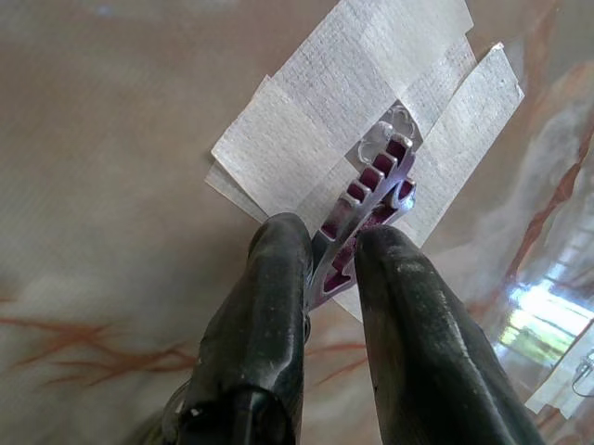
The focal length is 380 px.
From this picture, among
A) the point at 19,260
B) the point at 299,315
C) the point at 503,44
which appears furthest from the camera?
the point at 503,44

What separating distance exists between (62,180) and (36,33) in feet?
0.097

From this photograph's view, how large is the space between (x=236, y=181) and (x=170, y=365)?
63mm

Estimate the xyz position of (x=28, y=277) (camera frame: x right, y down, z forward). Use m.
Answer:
(-0.063, 0.014, 0.088)

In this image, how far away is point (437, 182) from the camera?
0.458 ft

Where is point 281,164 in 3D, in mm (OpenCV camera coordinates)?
(-4, -15, 108)

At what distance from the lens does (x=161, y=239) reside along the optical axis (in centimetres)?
10.0

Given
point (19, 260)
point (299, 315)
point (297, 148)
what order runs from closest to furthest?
point (299, 315), point (19, 260), point (297, 148)

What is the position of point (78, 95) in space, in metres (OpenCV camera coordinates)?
(-0.046, -0.026, 0.079)

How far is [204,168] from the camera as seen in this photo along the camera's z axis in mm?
98

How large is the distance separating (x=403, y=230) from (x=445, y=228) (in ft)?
0.084

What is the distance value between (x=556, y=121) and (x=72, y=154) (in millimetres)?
185

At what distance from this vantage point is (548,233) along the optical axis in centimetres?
20.0

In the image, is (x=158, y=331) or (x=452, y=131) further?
(x=452, y=131)

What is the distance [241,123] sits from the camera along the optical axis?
98mm

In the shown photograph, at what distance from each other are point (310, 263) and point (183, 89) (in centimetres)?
6.0

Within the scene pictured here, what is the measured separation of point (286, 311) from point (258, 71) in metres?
0.062

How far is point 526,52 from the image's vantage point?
137 millimetres

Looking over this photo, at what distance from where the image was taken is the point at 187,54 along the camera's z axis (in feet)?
0.280

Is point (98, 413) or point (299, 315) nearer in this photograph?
point (299, 315)

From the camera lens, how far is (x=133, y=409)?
4.61 inches

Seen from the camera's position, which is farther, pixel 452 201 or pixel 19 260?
pixel 452 201

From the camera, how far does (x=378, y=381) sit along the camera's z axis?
0.070 m
